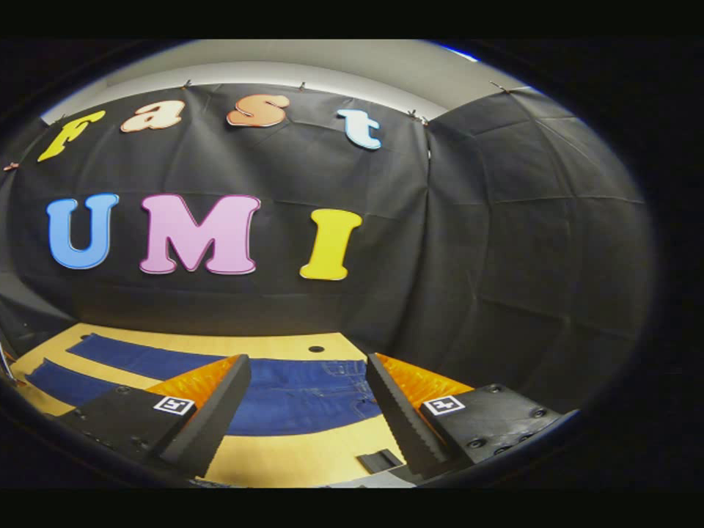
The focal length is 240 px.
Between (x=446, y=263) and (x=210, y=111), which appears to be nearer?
(x=210, y=111)

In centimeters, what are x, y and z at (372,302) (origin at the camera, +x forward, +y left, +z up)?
(87.5, -8.2, -16.4)

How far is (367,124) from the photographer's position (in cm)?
67.8

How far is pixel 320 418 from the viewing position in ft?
1.385

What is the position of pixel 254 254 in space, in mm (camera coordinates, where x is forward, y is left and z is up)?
(658, 290, 33)

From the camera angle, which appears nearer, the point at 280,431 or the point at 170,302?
the point at 280,431

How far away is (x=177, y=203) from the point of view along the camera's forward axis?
514mm

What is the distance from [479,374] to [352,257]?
2.032ft

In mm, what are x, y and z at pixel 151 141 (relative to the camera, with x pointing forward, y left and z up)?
(408, 568, 435)

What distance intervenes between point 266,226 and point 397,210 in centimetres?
43.5

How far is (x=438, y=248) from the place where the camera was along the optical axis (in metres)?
0.783

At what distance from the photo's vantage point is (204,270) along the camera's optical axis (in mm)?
610

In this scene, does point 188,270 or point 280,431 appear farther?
point 188,270

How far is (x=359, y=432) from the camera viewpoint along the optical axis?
0.388 m

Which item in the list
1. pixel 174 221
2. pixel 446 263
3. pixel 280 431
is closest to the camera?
pixel 280 431

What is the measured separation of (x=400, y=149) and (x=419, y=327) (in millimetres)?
725

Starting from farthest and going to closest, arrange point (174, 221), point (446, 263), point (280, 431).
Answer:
1. point (446, 263)
2. point (174, 221)
3. point (280, 431)

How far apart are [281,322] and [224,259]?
0.328 metres

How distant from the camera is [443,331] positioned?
0.731 metres

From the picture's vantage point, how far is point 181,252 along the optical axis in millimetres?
562

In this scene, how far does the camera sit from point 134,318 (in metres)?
0.541

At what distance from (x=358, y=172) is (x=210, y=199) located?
0.469 m

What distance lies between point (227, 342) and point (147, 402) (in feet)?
2.717
